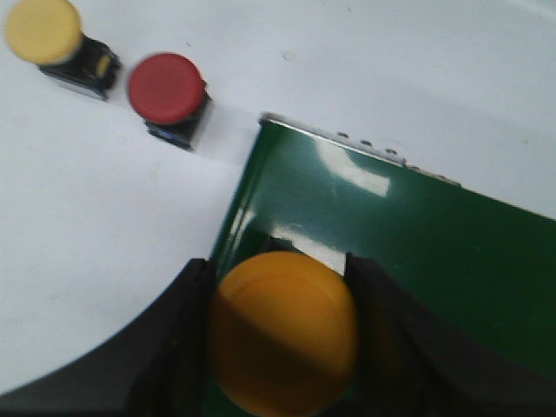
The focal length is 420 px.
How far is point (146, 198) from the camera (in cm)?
28.4
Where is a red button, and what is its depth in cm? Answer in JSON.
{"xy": [167, 84], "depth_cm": 21.8}
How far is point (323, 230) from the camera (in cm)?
21.9
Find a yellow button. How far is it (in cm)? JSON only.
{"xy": [43, 28], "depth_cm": 21.7}
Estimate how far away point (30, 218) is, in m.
0.28
